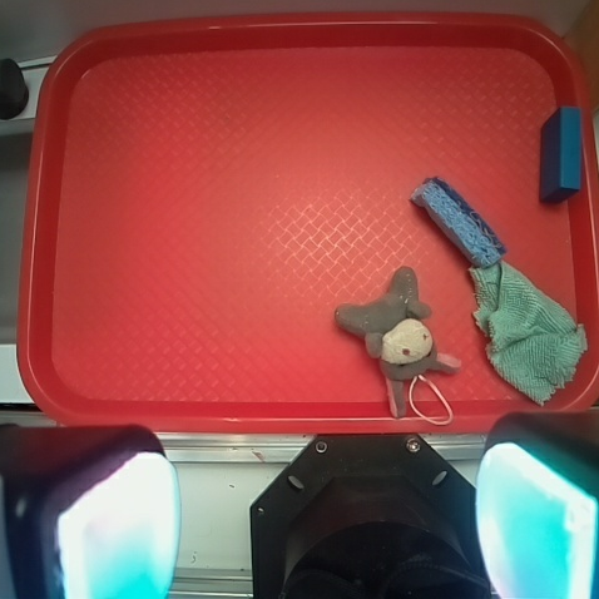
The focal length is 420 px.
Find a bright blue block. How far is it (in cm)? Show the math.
Location: (562, 153)
Endpoints: (561, 108), (561, 202)
Apparent size = 202 - 108 = 94 px
Physical size ≈ 6.8 cm
Distance = focal length × physical size / apparent size = 420 × 6.8 / 94 = 30.4 cm
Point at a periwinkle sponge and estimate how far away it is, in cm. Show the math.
Location: (459, 222)
Endpoints: (422, 184), (498, 263)
Apparent size = √((498 - 422)² + (263 - 184)²) = 110 px
Physical size ≈ 7.5 cm
Distance = focal length × physical size / apparent size = 420 × 7.5 / 110 = 28.6 cm
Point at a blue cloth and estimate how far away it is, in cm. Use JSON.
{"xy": [529, 331], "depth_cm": 27.6}
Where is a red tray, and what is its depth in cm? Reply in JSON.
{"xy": [243, 186], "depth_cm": 31.4}
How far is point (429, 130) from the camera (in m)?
0.313
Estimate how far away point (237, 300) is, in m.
0.307
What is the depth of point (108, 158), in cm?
31.9
